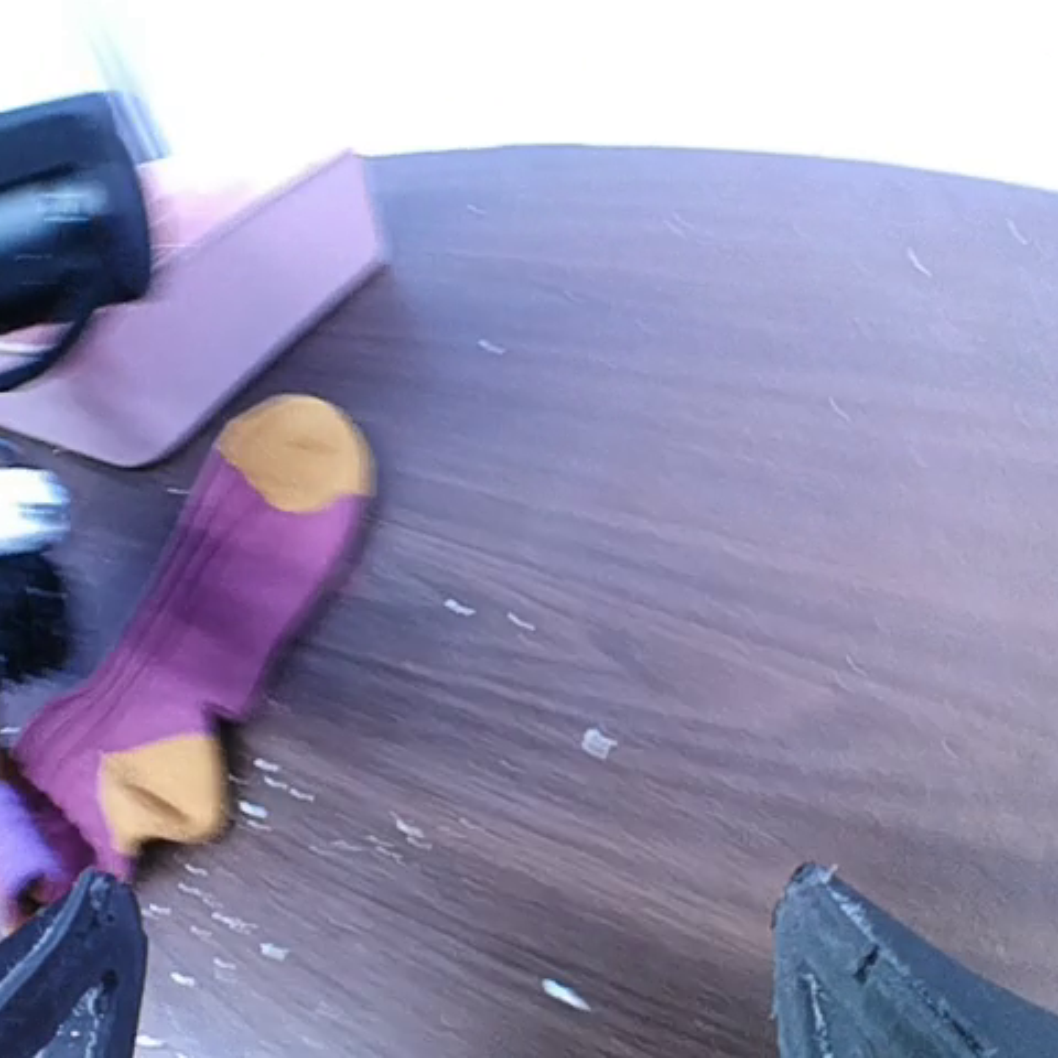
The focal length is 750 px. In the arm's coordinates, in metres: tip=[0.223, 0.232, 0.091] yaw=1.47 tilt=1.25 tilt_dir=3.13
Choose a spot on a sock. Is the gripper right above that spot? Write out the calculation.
Sock: pixel (120, 750)
Going straight down, the gripper lands at: (544, 1013)
Error right in the image ~ -0.126 m
Error up in the image ~ 0.079 m
Image right, in the arm's axes = (cos(yaw), sin(yaw)) = (cos(1.47), sin(1.47)) = (0.101, 0.995)
Image up, in the arm's axes = (-sin(yaw), cos(yaw)) = (-0.995, 0.101)
Move = error right * image right + error up * image up = -0.126 * (0.101, 0.995) + 0.079 * (-0.995, 0.101) = (-0.091, -0.117) m
New position = tip + move = (0.223, 0.232) + (-0.091, -0.117) = (0.132, 0.115) m
Distance to move = sqrt((-0.091)**2 + (-0.117)**2) = 0.148 m
Lined up (within 0.02 m)? 0.148 >= 0.02, so no
